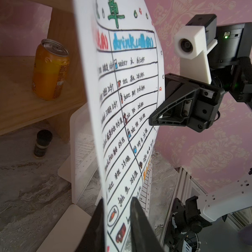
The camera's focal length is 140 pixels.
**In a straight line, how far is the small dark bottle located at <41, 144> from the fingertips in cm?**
roughly 39.0 cm

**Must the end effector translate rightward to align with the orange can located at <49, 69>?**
no

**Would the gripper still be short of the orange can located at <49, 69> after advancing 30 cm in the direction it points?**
no

